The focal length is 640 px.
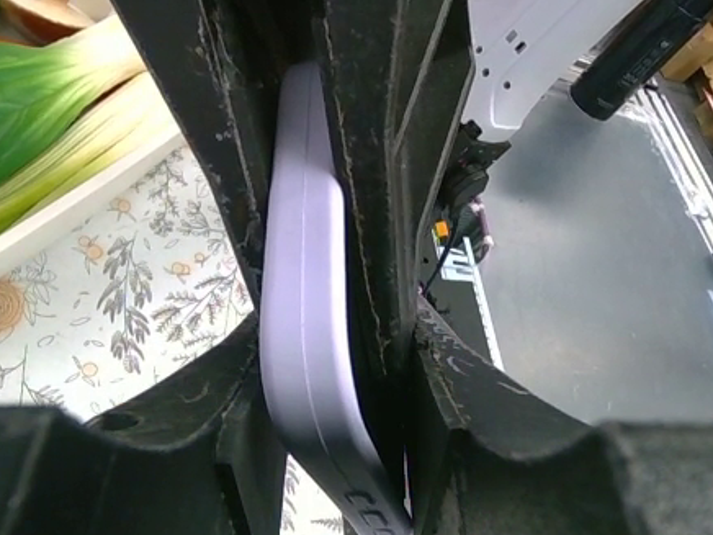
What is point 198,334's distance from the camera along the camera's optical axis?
1.507 feet

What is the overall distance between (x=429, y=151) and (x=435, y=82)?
0.017 meters

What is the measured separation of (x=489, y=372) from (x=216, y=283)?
16.08 inches

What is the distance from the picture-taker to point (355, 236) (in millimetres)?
99

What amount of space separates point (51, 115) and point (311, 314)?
0.405 meters

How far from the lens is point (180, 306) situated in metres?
0.464

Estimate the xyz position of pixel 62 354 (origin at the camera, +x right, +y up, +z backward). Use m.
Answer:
(-0.189, -0.056, -0.412)

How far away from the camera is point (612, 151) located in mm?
832

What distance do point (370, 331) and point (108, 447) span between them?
0.232ft

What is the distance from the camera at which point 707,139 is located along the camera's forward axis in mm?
2884

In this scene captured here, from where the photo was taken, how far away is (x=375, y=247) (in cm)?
9.9

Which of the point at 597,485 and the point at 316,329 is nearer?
the point at 597,485

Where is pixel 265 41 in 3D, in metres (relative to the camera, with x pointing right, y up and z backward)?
(-0.017, 0.043, -0.118)

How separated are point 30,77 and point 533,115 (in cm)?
58.8

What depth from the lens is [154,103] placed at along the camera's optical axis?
0.485 meters

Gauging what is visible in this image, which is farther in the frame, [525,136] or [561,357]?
[525,136]

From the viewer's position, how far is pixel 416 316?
118 millimetres

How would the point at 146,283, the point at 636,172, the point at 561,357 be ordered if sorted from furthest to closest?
1. the point at 636,172
2. the point at 561,357
3. the point at 146,283

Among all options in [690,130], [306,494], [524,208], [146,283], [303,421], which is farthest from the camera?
[690,130]

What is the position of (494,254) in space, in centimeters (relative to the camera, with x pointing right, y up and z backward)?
(13.6, 1.3, -63.1)

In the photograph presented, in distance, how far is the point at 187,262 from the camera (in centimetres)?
48.5

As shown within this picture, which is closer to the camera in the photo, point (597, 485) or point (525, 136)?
point (597, 485)

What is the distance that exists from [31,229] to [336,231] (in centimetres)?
32.5
